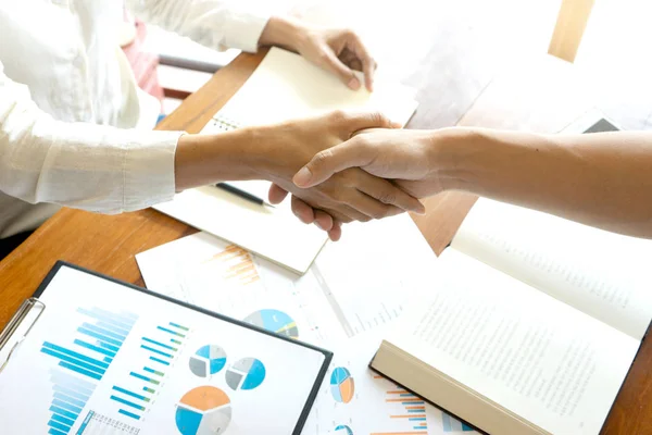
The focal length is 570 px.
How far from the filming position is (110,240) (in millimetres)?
873

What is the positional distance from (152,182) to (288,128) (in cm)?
23

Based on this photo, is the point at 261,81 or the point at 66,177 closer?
the point at 66,177

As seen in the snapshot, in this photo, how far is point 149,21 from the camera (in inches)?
45.6

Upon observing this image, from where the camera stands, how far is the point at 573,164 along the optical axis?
81 centimetres

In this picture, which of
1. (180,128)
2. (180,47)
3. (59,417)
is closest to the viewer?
(59,417)

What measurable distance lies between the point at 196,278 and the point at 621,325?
2.00 ft

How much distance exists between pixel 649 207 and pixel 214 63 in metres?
1.33

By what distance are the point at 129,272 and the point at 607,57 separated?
1.08 m

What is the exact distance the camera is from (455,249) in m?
0.86

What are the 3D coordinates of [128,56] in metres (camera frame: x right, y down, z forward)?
(-0.55, -0.45, 1.60)

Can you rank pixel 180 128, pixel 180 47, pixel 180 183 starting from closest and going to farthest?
pixel 180 183, pixel 180 128, pixel 180 47

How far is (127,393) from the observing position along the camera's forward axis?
2.40ft

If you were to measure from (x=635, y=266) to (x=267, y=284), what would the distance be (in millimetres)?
546

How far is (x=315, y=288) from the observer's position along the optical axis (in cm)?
86

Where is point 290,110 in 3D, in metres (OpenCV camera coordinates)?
(-0.07, -0.20, 1.05)

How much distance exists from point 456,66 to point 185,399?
0.84 m

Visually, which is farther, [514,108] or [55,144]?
[514,108]

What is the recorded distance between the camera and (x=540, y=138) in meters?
0.84

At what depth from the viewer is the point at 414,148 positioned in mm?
883

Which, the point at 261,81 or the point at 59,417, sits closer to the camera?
the point at 59,417

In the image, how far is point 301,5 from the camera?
4.15 feet

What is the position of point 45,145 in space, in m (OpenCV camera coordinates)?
(-0.39, -0.10, 0.80)
